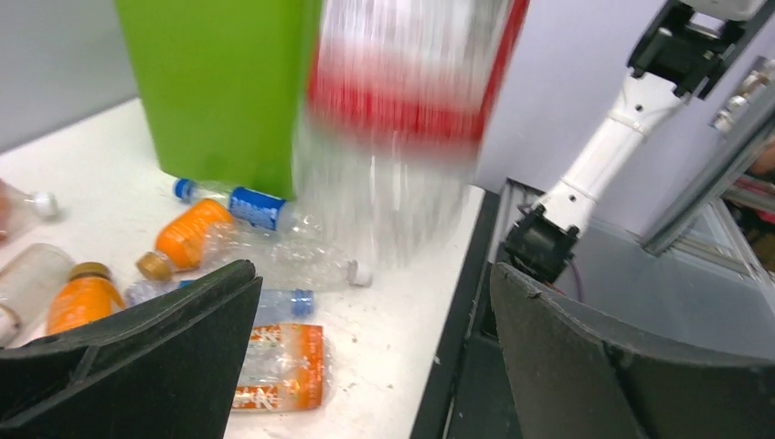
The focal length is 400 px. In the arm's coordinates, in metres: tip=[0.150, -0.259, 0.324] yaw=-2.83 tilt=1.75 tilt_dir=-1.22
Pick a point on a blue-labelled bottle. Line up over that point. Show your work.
Blue-labelled bottle: pixel (270, 212)
Going straight down, the gripper lands: below the image
Offset right in the image: about -0.103 m
Offset up in the image: about 0.316 m
Image right, in the arm's axes = (cos(yaw), sin(yaw)) = (cos(-2.83), sin(-2.83)) = (-0.952, -0.307)
Image up, in the arm's axes = (-sin(yaw), cos(yaw)) = (0.307, -0.952)
Move = offset right * image right + offset up * image up = -0.103 * (-0.952, -0.307) + 0.316 * (0.307, -0.952) = (0.195, -0.269) m
Goal = tip + move = (0.150, -0.259) + (0.195, -0.269) = (0.345, -0.528) m
Length of the move = sqrt(0.195^2 + (-0.269)^2) = 0.332 m
Lined up already (within 0.02 m)? 0.332 >= 0.02, so no
